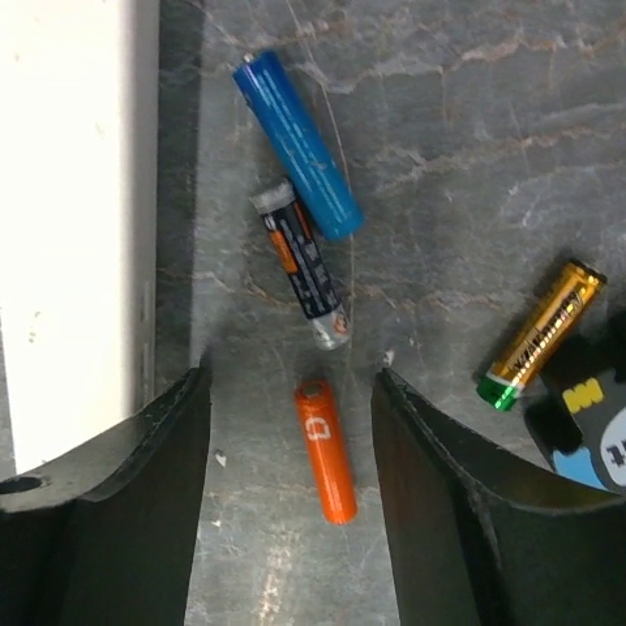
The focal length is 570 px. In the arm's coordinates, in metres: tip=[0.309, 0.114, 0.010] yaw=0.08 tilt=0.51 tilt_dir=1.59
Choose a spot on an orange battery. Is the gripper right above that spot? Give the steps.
Orange battery: at (317, 411)
Spot straight below the gripper: (290, 371)
Offset right in the picture ≈ 0.007 m
Offset up in the picture ≈ -0.009 m
Picture right, in the arm's axes = (cos(yaw), sin(yaw)) = (cos(0.08), sin(0.08)) = (0.997, 0.080)
Picture up, in the arm's axes = (-sin(yaw), cos(yaw)) = (-0.080, 0.997)
Move = offset right × picture right + offset up × picture up = 0.007 × (0.997, 0.080) + (-0.009) × (-0.080, 0.997) = (0.008, -0.008) m
New position = tip + move = (0.309, 0.114) + (0.008, -0.008) = (0.317, 0.106) m
Distance to move = √(0.008² + (-0.008)²) = 0.011 m
Lined up (within 0.02 m)? 0.011 < 0.02, so yes
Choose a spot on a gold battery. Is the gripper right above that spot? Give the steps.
Gold battery: at (578, 283)
Spot straight below the gripper: (290, 371)
Offset right in the picture ≈ 0.069 m
Offset up in the picture ≈ 0.028 m
Picture right, in the arm's axes = (cos(yaw), sin(yaw)) = (cos(0.08), sin(0.08)) = (0.997, 0.080)
Picture up, in the arm's axes = (-sin(yaw), cos(yaw)) = (-0.080, 0.997)
Move = offset right × picture right + offset up × picture up = 0.069 × (0.997, 0.080) + 0.028 × (-0.080, 0.997) = (0.067, 0.033) m
New position = tip + move = (0.309, 0.114) + (0.067, 0.033) = (0.376, 0.147) m
Distance to move = √(0.067² + 0.033²) = 0.075 m
Lined up (within 0.02 m)? 0.075 ≥ 0.02, so no
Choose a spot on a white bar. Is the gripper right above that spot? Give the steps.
White bar: at (63, 51)
Spot straight below the gripper: (290, 371)
Offset right in the picture ≈ -0.040 m
Offset up in the picture ≈ 0.077 m
Picture right, in the arm's axes = (cos(yaw), sin(yaw)) = (cos(0.08), sin(0.08)) = (0.997, 0.080)
Picture up, in the arm's axes = (-sin(yaw), cos(yaw)) = (-0.080, 0.997)
Move = offset right × picture right + offset up × picture up = -0.040 × (0.997, 0.080) + 0.077 × (-0.080, 0.997) = (-0.046, 0.074) m
New position = tip + move = (0.309, 0.114) + (-0.046, 0.074) = (0.263, 0.188) m
Distance to move = √((-0.046)² + 0.074²) = 0.087 m
Lined up (within 0.02 m)? 0.087 ≥ 0.02, so no
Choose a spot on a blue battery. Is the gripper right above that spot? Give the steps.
Blue battery: at (266, 90)
Spot straight below the gripper: (290, 371)
Offset right in the picture ≈ -0.004 m
Offset up in the picture ≈ 0.071 m
Picture right, in the arm's axes = (cos(yaw), sin(yaw)) = (cos(0.08), sin(0.08)) = (0.997, 0.080)
Picture up, in the arm's axes = (-sin(yaw), cos(yaw)) = (-0.080, 0.997)
Move = offset right × picture right + offset up × picture up = -0.004 × (0.997, 0.080) + 0.071 × (-0.080, 0.997) = (-0.010, 0.070) m
New position = tip + move = (0.309, 0.114) + (-0.010, 0.070) = (0.299, 0.184) m
Distance to move = √((-0.010)² + 0.070²) = 0.071 m
Lined up (within 0.02 m)? 0.071 ≥ 0.02, so no
